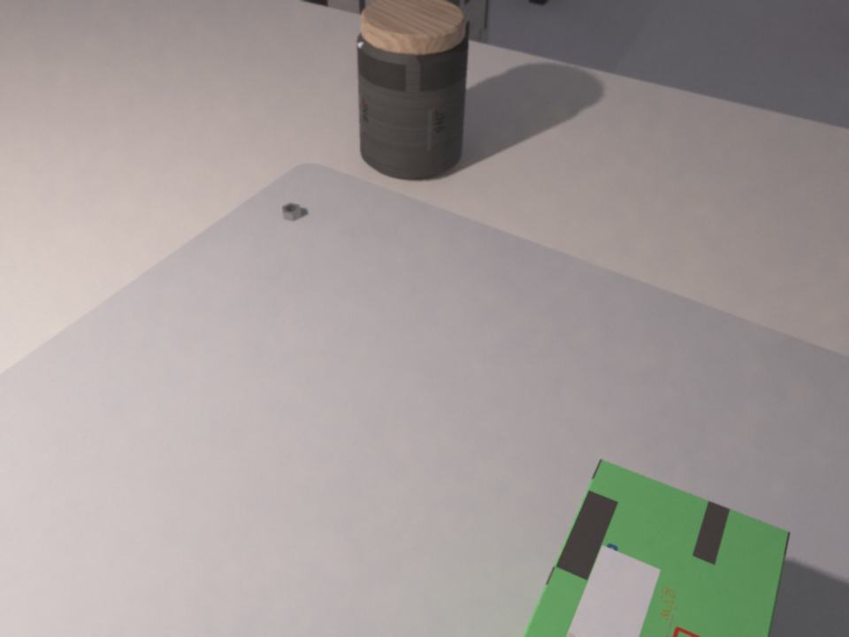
(1) please estimate depth for the nut at (291, 211)
Options: 1094 millimeters | 605 millimeters
Solution: 605 millimeters
(2) I need the actual distance from the jar at (411, 87) to the nut at (291, 211), not the on-screen one.
Options: 49 millimeters | 79 millimeters | 126 millimeters
Solution: 126 millimeters
(3) At what distance from the camera does the jar at (411, 87) appear?
Options: 212 millimeters | 127 millimeters | 596 millimeters | 356 millimeters
Solution: 596 millimeters
(4) Where along the depth axis is the surface at (385, 187), counting from the camera?
Options: 461 millimeters | 647 millimeters
Solution: 647 millimeters
(5) What's the range from the camera to the surface at (234, 336)?
Options: 514 millimeters | 814 millimeters | 1287 millimeters
Solution: 514 millimeters
(6) is the surface at (266, 12) nearer to camera compared to the surface at (193, 366)
Options: No | Yes
Solution: No
